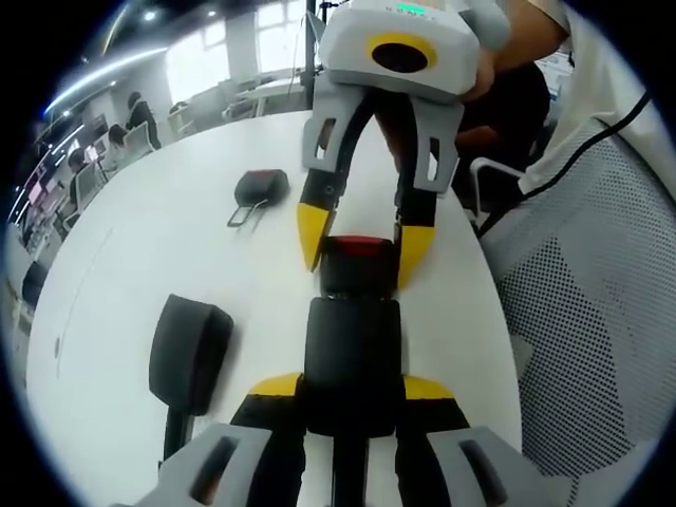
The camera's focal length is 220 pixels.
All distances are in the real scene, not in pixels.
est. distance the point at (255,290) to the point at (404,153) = 144mm.
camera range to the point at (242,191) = 205mm.
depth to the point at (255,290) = 158mm.
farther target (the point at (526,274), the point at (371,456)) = The point at (526,274).
